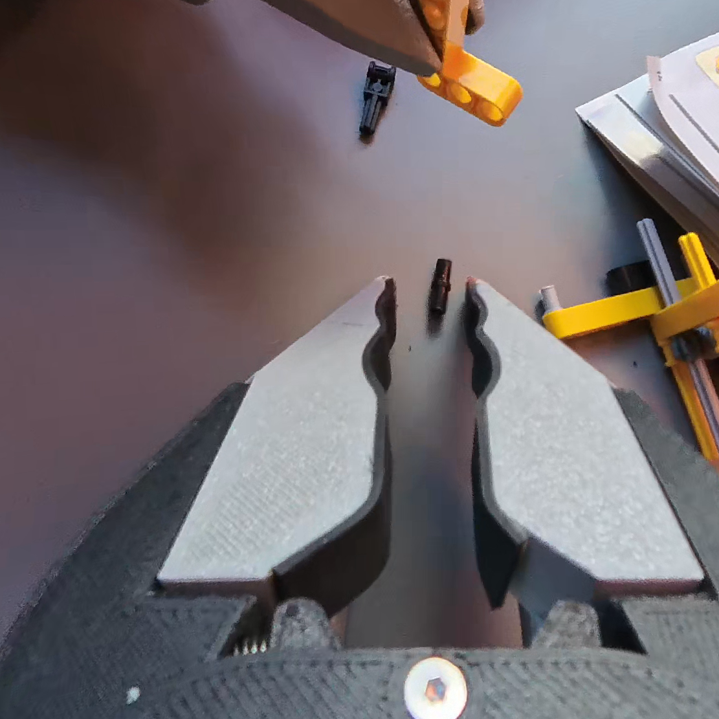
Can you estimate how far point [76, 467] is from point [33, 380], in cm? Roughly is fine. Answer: 3 cm.
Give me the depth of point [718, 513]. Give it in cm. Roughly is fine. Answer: 7 cm.
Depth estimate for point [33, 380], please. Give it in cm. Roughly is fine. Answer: 15 cm.
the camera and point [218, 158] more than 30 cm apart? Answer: No.
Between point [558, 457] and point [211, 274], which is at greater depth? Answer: Point [211, 274].
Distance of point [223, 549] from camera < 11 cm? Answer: Yes.
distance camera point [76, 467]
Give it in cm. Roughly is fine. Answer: 15 cm.
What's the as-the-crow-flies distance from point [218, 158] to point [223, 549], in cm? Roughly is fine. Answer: 13 cm.
